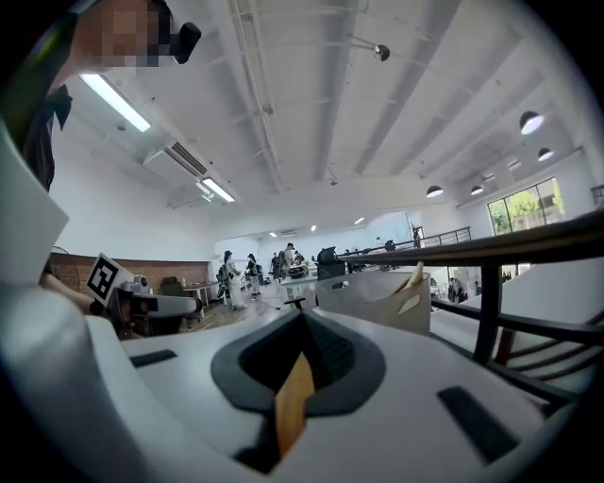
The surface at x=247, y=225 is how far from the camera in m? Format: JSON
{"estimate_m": 4.52}
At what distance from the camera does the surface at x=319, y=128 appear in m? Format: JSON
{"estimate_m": 2.54}
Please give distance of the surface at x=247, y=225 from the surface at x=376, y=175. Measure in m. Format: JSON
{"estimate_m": 4.72}
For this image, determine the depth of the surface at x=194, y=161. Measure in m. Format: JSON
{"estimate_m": 1.84}
